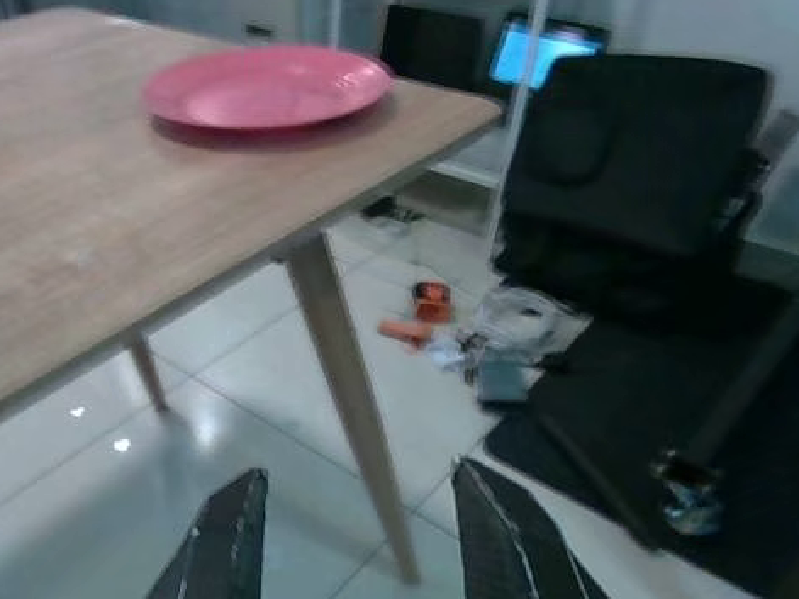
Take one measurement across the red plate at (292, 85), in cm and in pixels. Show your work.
Physical span ≈ 21.9 cm
Opposite edges: (144, 96), (391, 79)
Apparent span = √((391 − 144)² + (96 − 79)²) = 248 px
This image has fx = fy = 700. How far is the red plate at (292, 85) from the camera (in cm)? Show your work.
Depth = focal length × physical span ÷ apparent span = 700 × 21.9 ÷ 248 = 61.8 cm
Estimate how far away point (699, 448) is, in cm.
97.6
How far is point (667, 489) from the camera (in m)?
1.039
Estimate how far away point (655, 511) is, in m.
1.034
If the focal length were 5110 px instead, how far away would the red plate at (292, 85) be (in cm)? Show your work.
Depth = focal length × physical span ÷ apparent span = 5110 × 21.9 ÷ 248 = 451.2 cm
